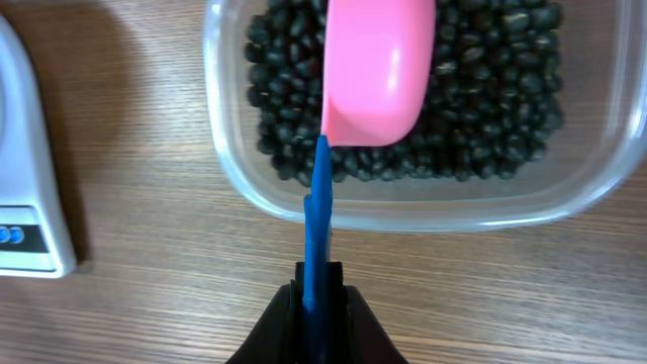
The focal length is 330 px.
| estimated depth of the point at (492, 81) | 0.153 meters |
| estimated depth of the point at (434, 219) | 0.122 meters |
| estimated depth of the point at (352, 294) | 0.084 meters |
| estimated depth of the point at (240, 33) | 0.141 meters |
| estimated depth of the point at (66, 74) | 0.235 meters |
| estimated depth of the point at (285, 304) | 0.078 meters |
